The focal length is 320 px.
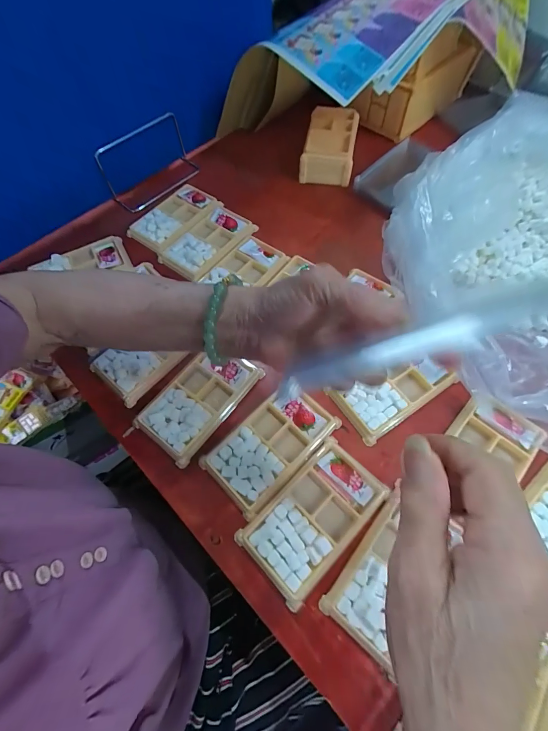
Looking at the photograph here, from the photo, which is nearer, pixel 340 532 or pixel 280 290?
pixel 280 290

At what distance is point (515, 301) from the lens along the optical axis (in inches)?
16.03

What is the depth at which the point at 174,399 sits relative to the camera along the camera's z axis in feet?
1.183

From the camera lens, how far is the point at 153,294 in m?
0.257

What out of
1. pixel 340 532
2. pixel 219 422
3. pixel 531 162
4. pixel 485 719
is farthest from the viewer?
pixel 531 162

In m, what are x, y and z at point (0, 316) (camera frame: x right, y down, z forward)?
(-0.208, -0.038, 0.245)

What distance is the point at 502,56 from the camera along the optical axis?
1.657ft

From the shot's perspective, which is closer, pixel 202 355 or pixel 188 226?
pixel 202 355

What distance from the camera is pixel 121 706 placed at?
0.684 ft

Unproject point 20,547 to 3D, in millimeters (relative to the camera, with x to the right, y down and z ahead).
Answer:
(-180, 129, 228)

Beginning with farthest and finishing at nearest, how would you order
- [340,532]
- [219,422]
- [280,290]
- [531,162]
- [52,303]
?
[531,162] → [219,422] → [340,532] → [52,303] → [280,290]

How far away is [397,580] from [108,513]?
283 mm

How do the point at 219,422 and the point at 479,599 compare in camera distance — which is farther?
the point at 219,422

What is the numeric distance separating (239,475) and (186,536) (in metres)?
0.205

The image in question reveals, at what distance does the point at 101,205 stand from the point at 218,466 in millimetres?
469

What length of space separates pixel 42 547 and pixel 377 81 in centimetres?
62.6

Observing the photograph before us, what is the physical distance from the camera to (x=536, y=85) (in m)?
0.539

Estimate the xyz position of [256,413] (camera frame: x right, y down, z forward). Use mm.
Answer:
(-19, 54, 356)

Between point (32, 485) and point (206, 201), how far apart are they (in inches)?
17.48

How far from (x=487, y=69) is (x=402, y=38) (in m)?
0.344

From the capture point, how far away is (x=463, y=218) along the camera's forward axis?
36.2 cm

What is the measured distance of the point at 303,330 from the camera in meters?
0.214

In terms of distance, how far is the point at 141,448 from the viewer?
354 millimetres
